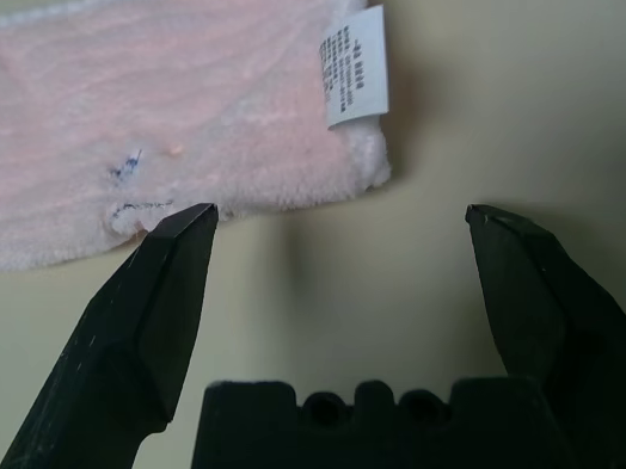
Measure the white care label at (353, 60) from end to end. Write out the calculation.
True size ≈ 3.1 cm
Endpoints: (350, 15), (357, 119)
Apparent size = √((357 - 350)² + (119 - 15)²) = 104 px
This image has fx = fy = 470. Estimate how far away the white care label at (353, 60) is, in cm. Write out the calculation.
Depth = focal length · true size / apparent size = 470 · 3.1 / 104 = 14.0 cm
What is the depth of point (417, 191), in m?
0.142
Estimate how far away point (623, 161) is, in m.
0.125
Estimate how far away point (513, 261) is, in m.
0.098
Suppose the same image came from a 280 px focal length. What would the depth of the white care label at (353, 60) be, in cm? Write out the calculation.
Depth = focal length · true size / apparent size = 280 · 3.1 / 104 = 8.3 cm
